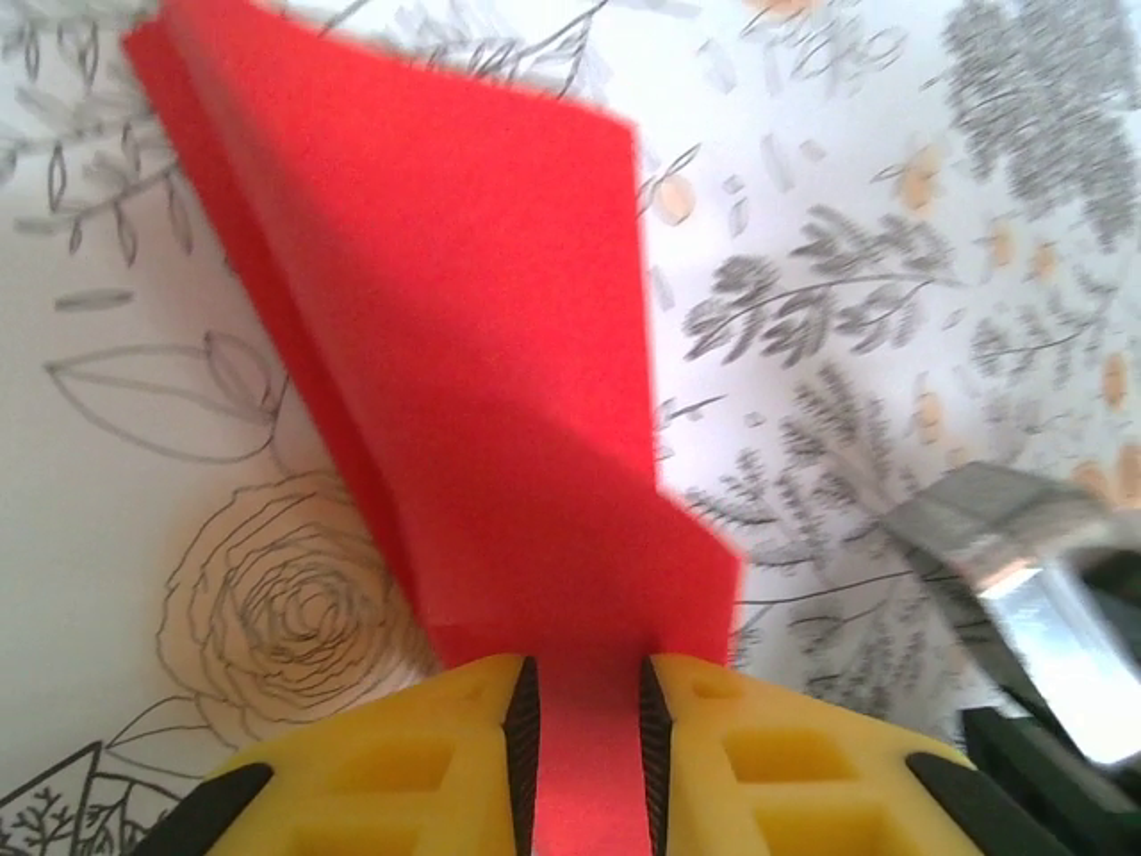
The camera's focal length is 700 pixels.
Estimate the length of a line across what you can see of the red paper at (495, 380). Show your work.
Physical size: about 4.9 cm
Opposite edges: (337, 463), (642, 304)
Apparent size = sqrt((642 - 337)^2 + (463 - 304)^2) = 344 px
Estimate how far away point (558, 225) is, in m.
0.091
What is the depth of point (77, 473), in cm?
8.3
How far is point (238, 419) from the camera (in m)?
0.093
